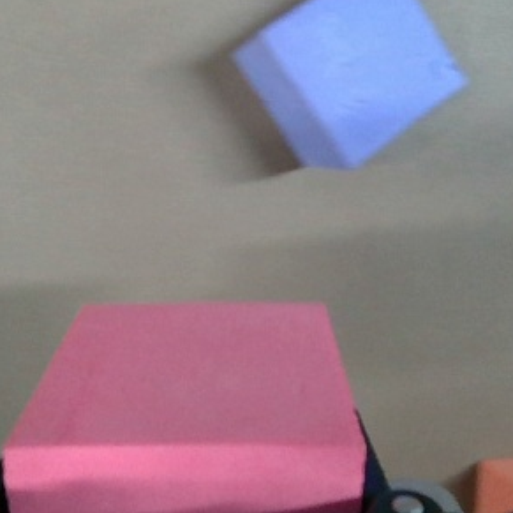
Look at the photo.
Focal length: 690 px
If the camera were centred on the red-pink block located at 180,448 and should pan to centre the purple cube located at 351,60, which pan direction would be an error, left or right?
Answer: left
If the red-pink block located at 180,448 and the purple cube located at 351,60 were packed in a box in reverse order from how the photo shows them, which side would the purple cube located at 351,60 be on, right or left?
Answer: left
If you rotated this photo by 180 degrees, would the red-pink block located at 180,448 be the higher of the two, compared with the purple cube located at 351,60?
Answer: yes
